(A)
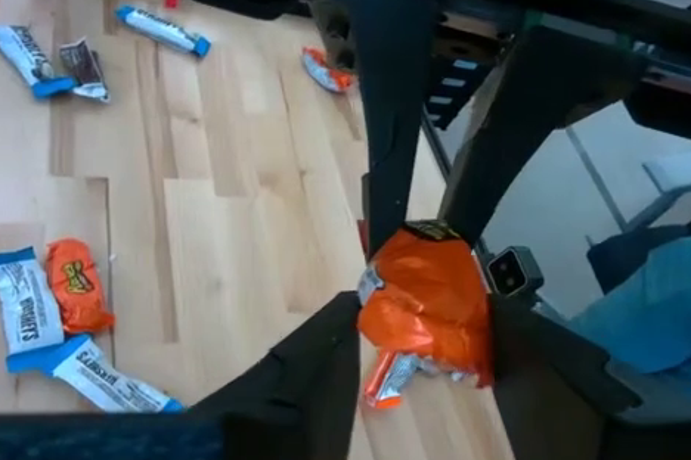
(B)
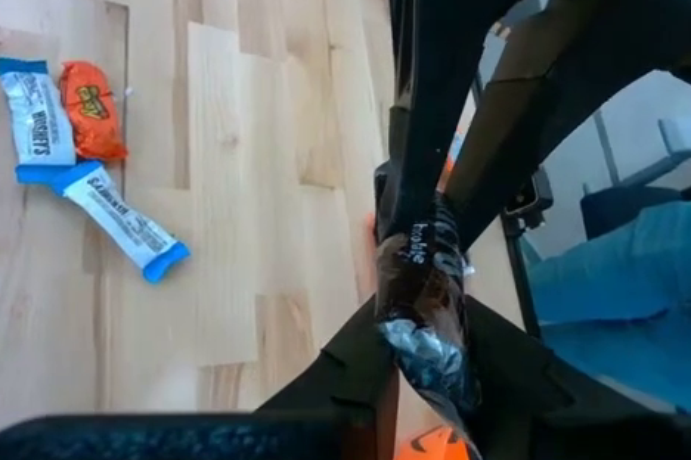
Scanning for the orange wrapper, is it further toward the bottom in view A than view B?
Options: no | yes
yes
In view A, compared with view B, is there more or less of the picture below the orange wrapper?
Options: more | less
less
